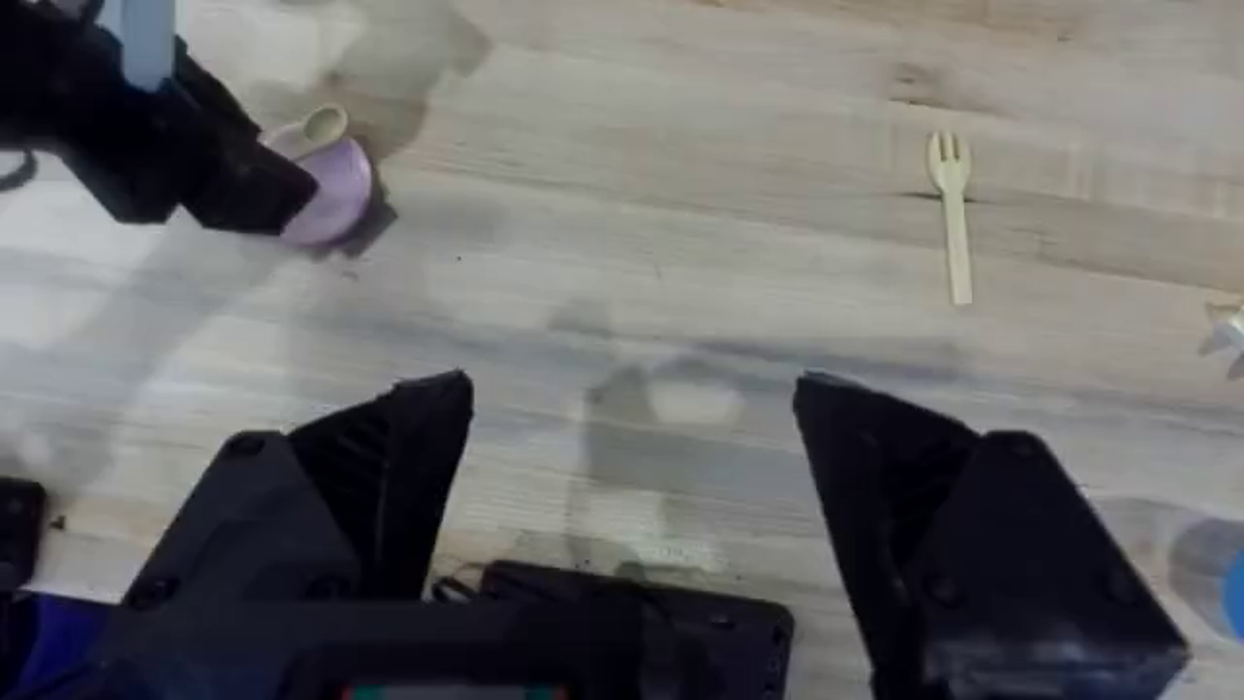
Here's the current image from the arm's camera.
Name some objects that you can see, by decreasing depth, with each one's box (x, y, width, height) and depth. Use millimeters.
- wooden fork: [927, 132, 45, 173]; 462 mm
- wooden spoon: [260, 103, 90, 58]; 460 mm

